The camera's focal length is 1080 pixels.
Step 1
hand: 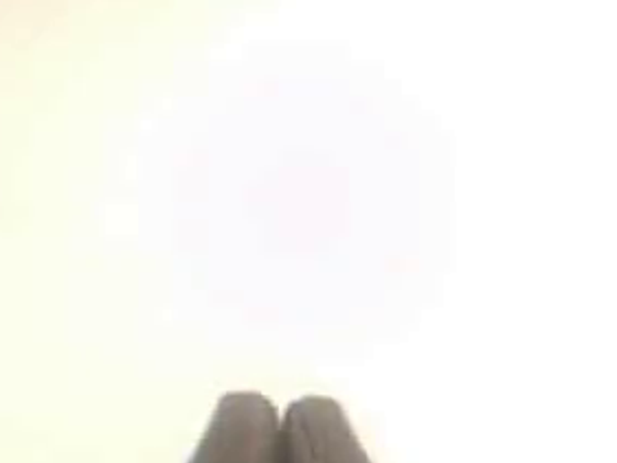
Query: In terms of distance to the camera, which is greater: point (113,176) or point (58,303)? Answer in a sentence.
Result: Of point (113,176) and point (58,303), the more remote from the camera is point (113,176).
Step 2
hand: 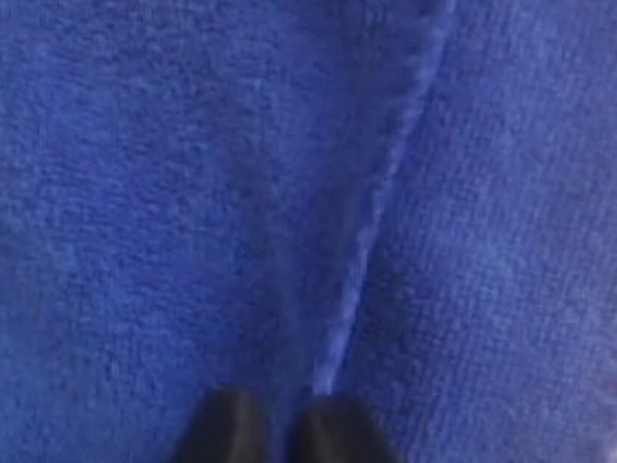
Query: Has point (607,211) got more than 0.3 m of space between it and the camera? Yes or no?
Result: No.
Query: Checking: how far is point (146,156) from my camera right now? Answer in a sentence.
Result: Point (146,156) appears at a camera distance of 0.130 m.
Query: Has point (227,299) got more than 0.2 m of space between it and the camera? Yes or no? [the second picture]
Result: No.
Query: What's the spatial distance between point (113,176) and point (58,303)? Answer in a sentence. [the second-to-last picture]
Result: Point (113,176) and point (58,303) sit about 0.076 m from each other.
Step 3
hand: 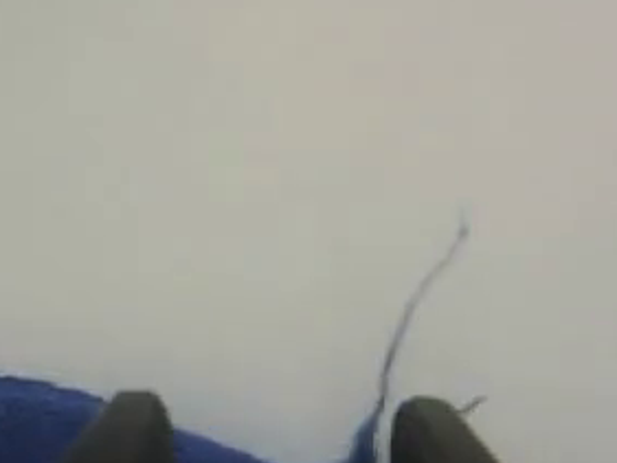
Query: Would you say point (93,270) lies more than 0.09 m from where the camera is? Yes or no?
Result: Yes.
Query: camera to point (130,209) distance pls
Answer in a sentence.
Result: In this image, the depth of point (130,209) is roughly 0.161 m.
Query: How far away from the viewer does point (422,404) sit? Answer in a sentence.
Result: The depth of point (422,404) is 0.113 m.
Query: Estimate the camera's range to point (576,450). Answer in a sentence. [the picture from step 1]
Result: Looking through the camera, point (576,450) is about 0.321 m away.
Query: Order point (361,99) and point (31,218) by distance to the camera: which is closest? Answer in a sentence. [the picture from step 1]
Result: Of point (361,99) and point (31,218), the lower depth value goes to point (31,218).
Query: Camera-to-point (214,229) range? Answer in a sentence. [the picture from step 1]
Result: Point (214,229) appears at a camera distance of 0.397 m.
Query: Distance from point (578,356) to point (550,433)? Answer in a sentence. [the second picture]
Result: The vector from point (550,433) to point (578,356) has a length of 0.009 m.
